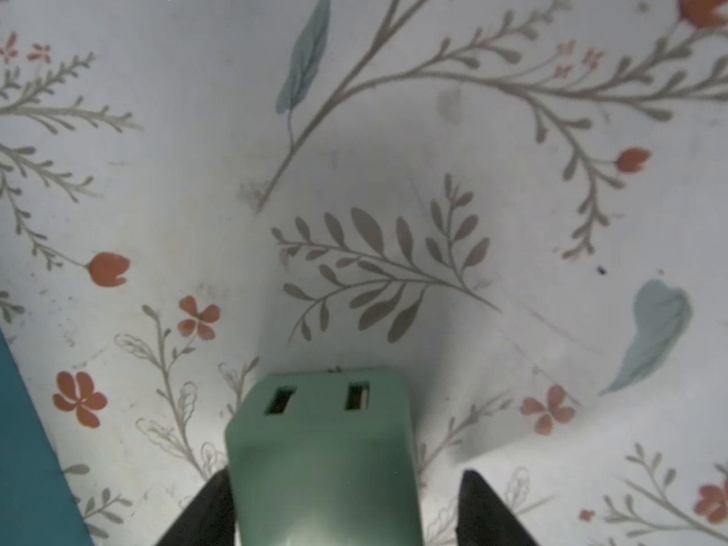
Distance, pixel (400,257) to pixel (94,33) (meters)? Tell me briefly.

A string stretched from pixel (400,257) to pixel (94,33) would measure 0.085 meters.

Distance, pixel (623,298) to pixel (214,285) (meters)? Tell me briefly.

A string stretched from pixel (623,298) to pixel (214,285) would measure 0.099 meters.

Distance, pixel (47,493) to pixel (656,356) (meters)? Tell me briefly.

A string stretched from pixel (47,493) to pixel (656,356) would measure 0.169 meters.

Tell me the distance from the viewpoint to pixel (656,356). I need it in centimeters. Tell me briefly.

Pixel (656,356) sits 9.5 centimeters from the camera.

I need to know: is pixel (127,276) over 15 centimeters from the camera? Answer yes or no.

no

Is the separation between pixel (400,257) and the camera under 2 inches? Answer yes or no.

no

